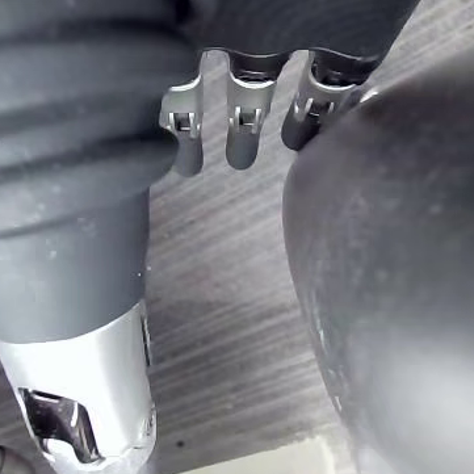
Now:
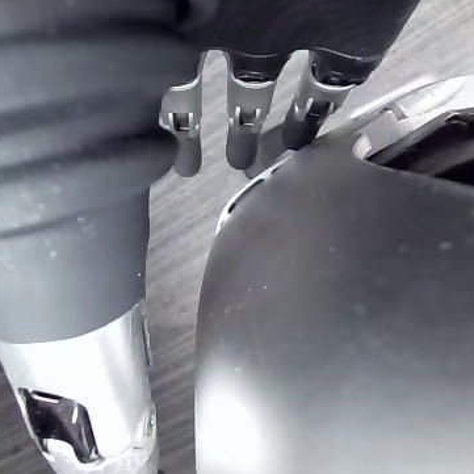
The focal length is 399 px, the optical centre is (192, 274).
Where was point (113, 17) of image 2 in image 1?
on the gripper
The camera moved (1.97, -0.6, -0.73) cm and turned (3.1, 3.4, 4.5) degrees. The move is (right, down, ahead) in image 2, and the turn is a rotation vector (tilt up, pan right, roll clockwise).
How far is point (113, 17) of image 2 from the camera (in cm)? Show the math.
Same point in image 1: it moves with the camera, so can't triangulate
Estimated depth ≈ 4.2 cm
